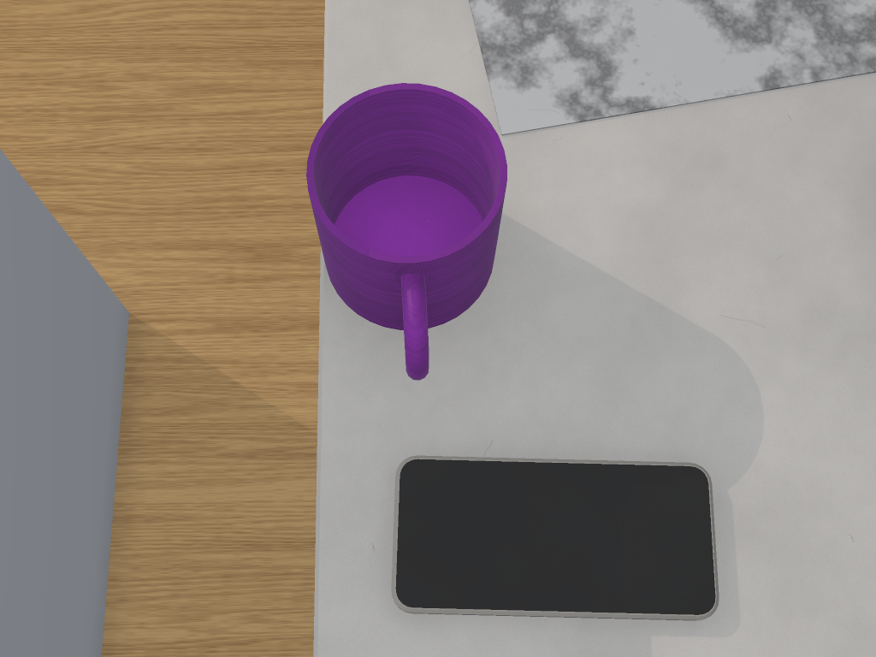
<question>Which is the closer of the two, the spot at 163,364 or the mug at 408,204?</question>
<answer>The mug at 408,204.</answer>
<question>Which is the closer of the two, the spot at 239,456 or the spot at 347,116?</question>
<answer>The spot at 347,116.</answer>
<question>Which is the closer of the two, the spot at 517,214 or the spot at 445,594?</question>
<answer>The spot at 445,594.</answer>
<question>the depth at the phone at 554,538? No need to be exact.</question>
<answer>46 cm.</answer>
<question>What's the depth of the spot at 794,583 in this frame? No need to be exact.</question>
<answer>46 cm.</answer>
